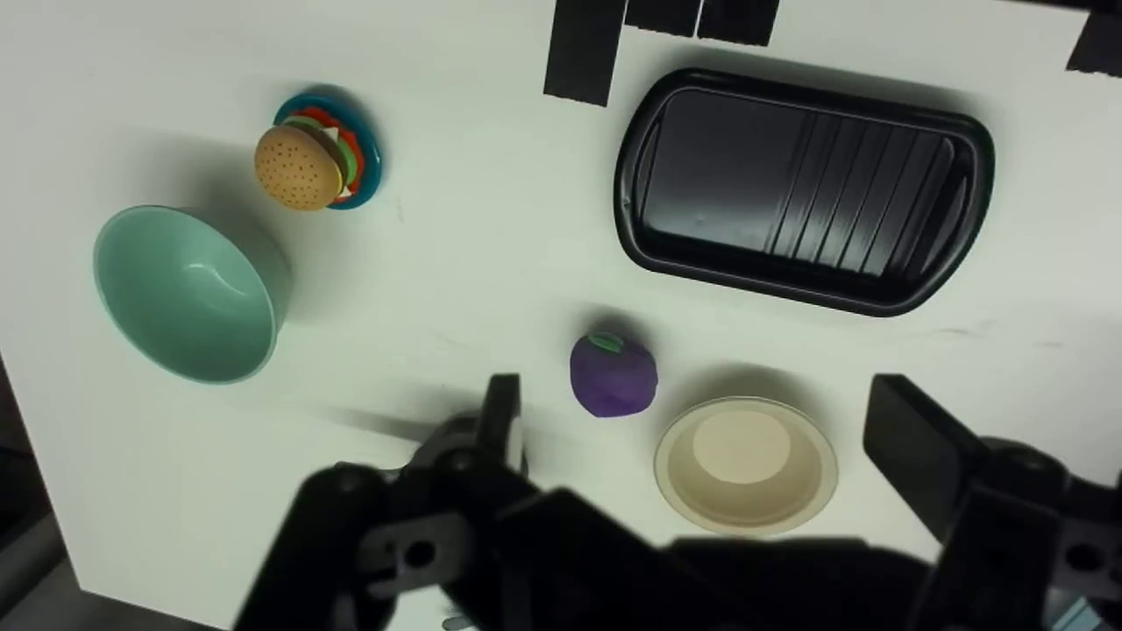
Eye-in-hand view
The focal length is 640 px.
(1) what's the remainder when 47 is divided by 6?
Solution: The remainder is 5.
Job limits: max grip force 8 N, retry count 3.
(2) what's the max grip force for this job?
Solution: The max grip force is 8 N.
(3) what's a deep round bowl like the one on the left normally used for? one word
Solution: serving
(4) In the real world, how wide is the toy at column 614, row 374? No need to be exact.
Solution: 7 cm
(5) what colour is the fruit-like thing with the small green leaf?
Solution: purple
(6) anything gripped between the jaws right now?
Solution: no, nothing between them
